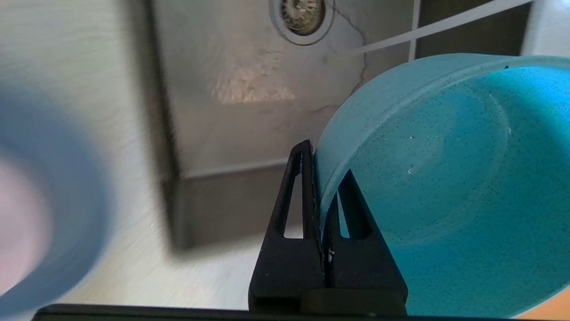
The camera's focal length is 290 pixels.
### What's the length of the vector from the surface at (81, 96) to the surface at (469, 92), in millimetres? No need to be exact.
It's about 259 mm.

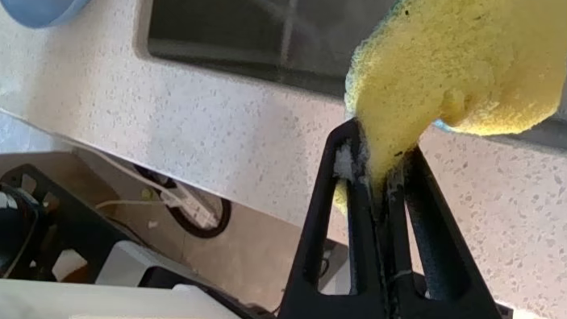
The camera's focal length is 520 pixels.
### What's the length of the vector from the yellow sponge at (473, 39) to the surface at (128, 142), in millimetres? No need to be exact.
It's about 433 mm.

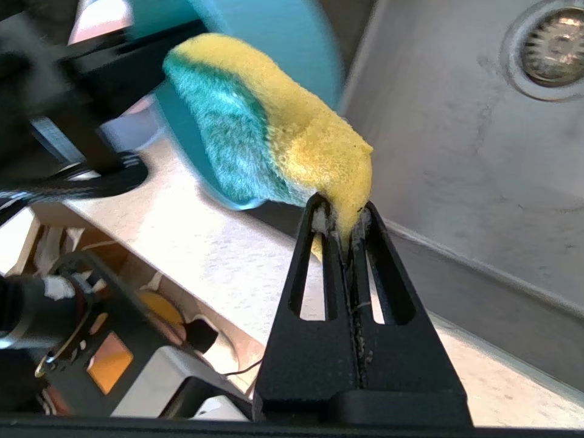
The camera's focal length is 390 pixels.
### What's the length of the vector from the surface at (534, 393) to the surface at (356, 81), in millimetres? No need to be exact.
It's about 415 mm.

